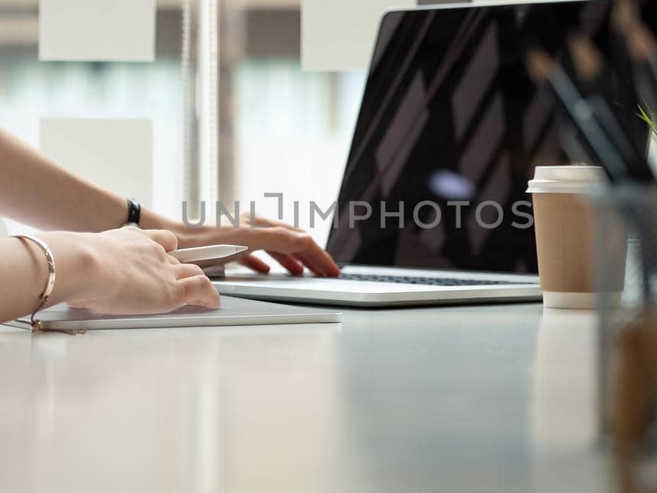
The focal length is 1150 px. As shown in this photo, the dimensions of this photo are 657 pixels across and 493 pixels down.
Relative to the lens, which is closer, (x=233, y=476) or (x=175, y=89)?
(x=233, y=476)

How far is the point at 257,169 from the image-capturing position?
2.23m

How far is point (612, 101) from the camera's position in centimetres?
43

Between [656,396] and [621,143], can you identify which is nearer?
[656,396]

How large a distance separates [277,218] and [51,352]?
4.80 feet

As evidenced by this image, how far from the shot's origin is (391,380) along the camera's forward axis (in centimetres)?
62

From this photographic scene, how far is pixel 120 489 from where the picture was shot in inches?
14.9

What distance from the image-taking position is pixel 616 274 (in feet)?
1.17

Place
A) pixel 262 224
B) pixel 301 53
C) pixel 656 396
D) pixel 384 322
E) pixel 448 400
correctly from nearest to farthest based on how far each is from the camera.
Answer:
pixel 656 396 → pixel 448 400 → pixel 384 322 → pixel 262 224 → pixel 301 53

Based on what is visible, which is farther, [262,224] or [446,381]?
[262,224]

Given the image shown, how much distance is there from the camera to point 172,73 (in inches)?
87.6

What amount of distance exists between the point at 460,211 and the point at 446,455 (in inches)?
40.0

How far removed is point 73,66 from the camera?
2233 millimetres

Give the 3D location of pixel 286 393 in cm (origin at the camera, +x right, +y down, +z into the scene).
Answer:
(-2, 7, 58)

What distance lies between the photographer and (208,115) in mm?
2239

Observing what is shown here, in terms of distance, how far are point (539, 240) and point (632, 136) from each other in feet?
2.26

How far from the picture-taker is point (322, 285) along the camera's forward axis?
1161mm

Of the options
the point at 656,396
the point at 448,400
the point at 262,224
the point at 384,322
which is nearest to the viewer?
the point at 656,396

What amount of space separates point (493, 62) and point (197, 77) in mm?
926

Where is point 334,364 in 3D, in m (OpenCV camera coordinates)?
(0.00, 0.07, 0.69)

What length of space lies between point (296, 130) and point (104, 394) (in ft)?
5.52

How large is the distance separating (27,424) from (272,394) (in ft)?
0.42

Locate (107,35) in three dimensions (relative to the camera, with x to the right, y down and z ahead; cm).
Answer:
(-43, -41, 222)
